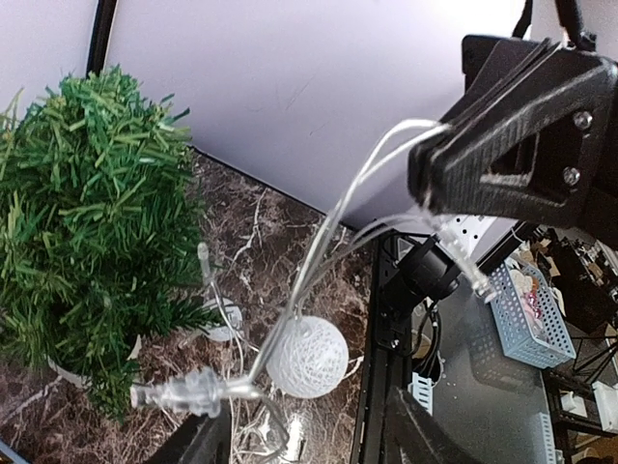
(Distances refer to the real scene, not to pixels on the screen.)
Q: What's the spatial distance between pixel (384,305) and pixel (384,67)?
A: About 15.9 inches.
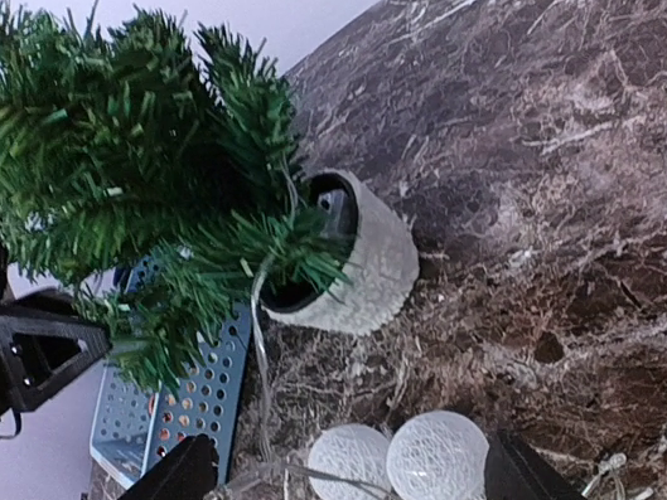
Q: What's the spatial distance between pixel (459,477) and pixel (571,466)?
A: About 2.1 inches.
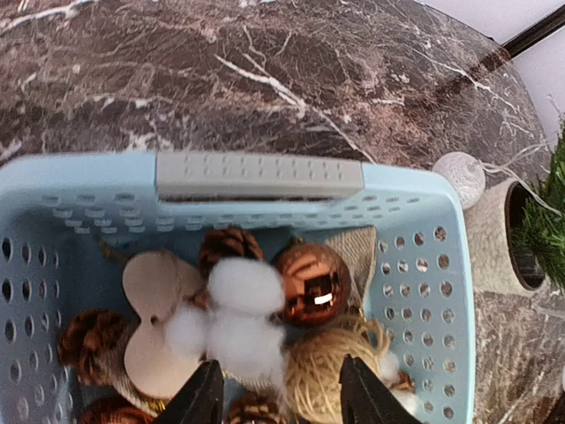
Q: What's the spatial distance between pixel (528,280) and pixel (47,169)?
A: About 12.7 inches.
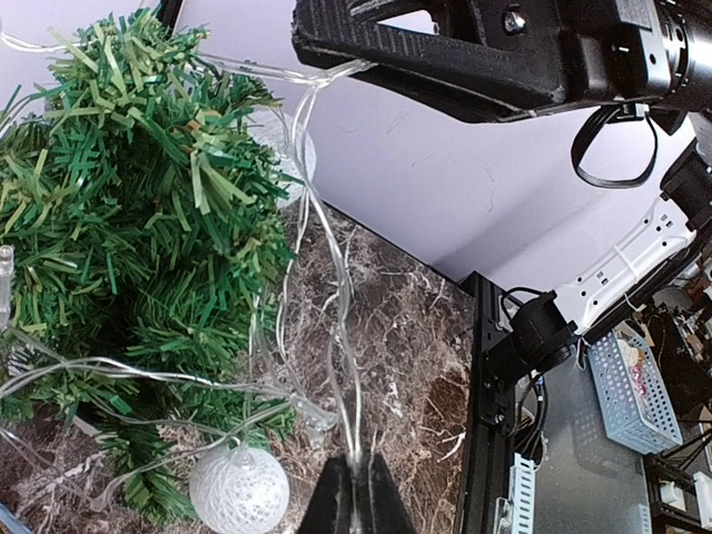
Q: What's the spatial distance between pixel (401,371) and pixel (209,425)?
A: About 12.7 inches.
